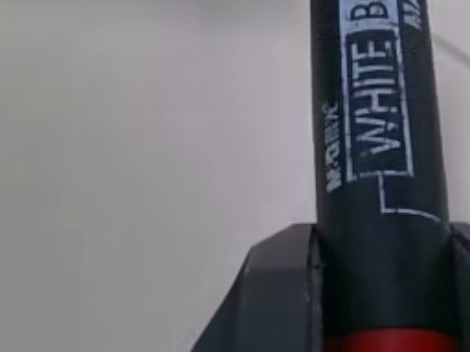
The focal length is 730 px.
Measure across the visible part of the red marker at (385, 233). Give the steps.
Actual size ≈ 1.6 cm
Opposite edges: (320, 238), (449, 230)
Size in pixels = sqrt((449 - 320)^2 + (238 - 230)^2) = 129 px
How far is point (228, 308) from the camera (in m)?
0.073
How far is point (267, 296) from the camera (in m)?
0.074
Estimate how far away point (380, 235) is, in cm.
8.6
